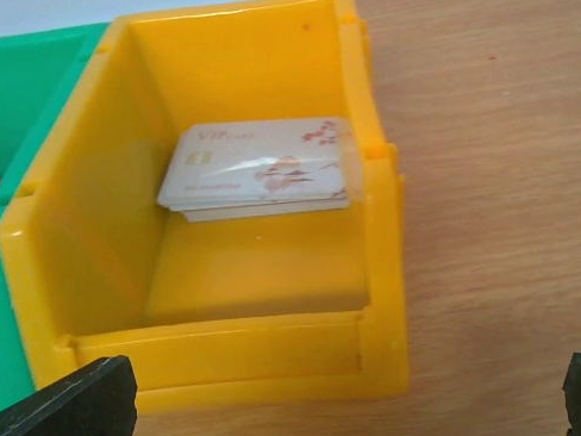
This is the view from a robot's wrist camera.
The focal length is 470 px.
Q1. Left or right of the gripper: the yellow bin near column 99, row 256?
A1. left

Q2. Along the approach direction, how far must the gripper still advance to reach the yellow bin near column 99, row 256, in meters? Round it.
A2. 0.08

